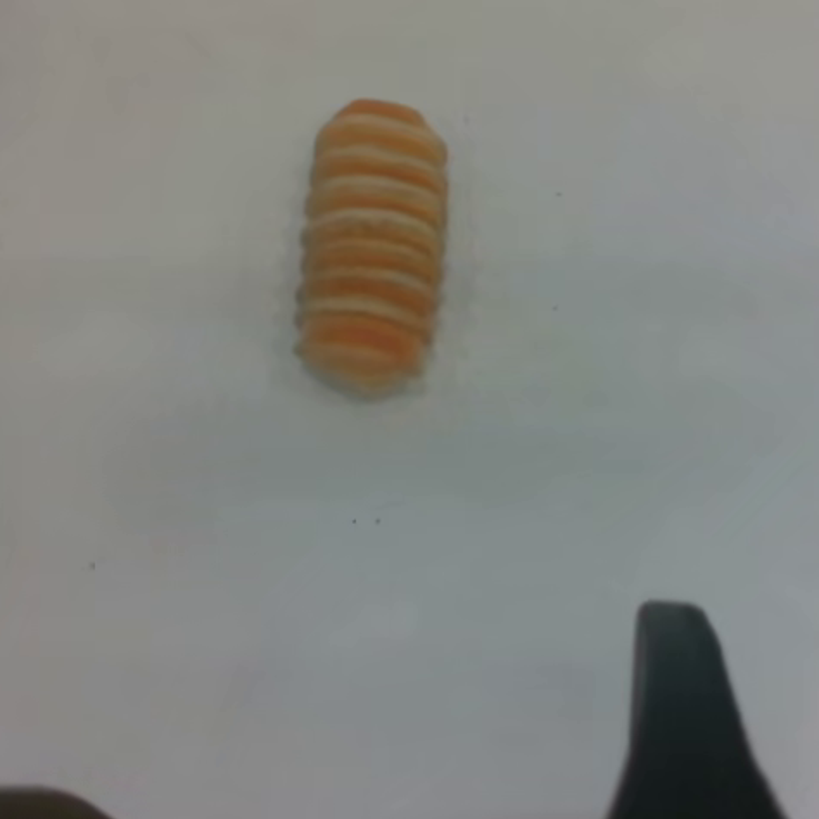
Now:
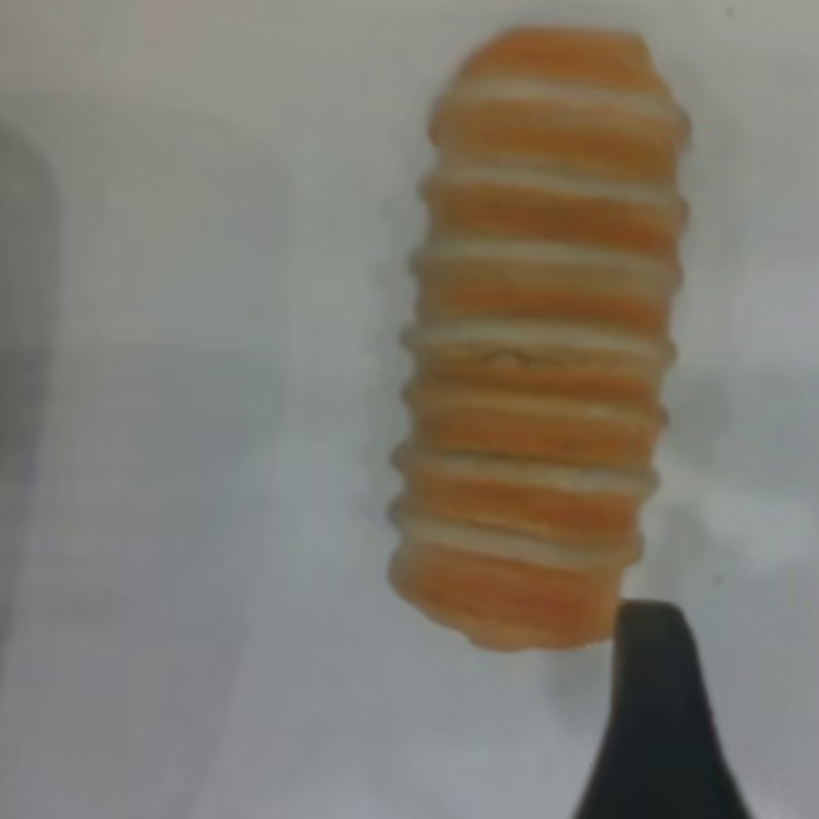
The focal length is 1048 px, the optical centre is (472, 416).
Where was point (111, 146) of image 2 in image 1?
[130, 179]
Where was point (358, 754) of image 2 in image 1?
[272, 476]
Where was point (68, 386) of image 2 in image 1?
[96, 294]
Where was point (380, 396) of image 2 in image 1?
[286, 294]
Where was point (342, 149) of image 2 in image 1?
[264, 180]
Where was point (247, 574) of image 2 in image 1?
[204, 386]
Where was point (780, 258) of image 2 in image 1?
[499, 225]
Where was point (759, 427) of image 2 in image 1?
[494, 300]
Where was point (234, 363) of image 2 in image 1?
[199, 280]
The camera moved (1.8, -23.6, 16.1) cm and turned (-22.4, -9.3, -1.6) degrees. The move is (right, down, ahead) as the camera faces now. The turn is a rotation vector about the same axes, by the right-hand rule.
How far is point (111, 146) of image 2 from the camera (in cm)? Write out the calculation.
In image 1: (130, 179)
Lens distortion: small
With the camera's turn undone = (130, 179) rotated by (22.4, 9.3, 1.6) degrees = (280, -309)
Shift in y = -309 - 146 = -455 px
Pixels from centre = -309 - 416 = -725 px
Depth = (focal length * move down - pixels from centre * move ahead) / shift = (1048 * (-23.6) - (-725) * 16.1) / (-455) = (-24732.8 - (-11672.5)) / (-455) = -13060.3 / (-455) = 28.7 cm
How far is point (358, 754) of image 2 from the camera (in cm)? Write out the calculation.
In image 1: (272, 476)
Lens distortion: small
With the camera's turn undone = (272, 476) rotated by (22.4, 9.3, 1.6) degrees = (445, 51)
Shift in y = 51 - 754 = -703 px
Pixels from centre = 51 - 416 = -365 px
Depth = (focal length * move down - pixels from centre * move ahead) / shift = (1048 * (-23.6) - (-365) * 16.1) / (-703) = (-24732.8 - (-5876.5)) / (-703) = -18856.3 / (-703) = 26.8 cm
